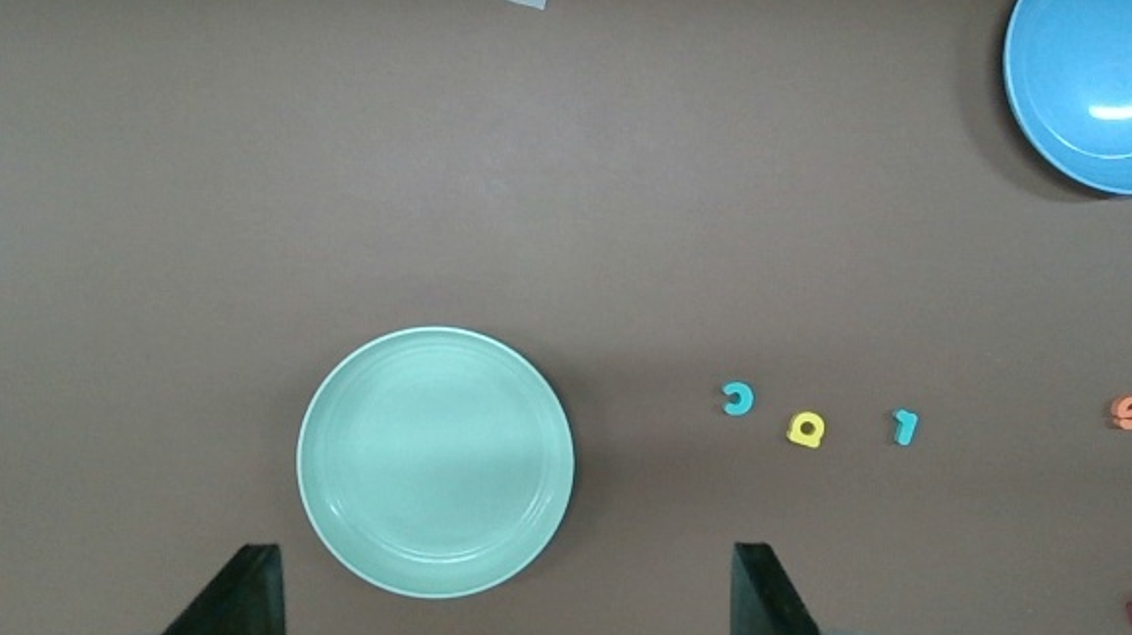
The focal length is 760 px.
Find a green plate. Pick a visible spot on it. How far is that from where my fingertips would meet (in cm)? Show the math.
Where the fingertips would meet: at (509, 560), depth ≈ 16.4 cm
Green plate: at (436, 445), depth ≈ 56.5 cm
Ahead = object depth - fingertip depth = 56.5 - 16.4 = 40.1 cm
Right of the fingertips ≈ -7.9 cm
Down from the fingertips ≈ 6.6 cm
Distance = sqrt(ahead^2 + right^2 + down^2) = sqrt(40.1^2 + (-7.9)^2 + 6.6^2) = 41.4 cm
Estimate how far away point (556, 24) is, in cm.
55.9
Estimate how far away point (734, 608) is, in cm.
14.4
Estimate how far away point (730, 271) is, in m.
0.568
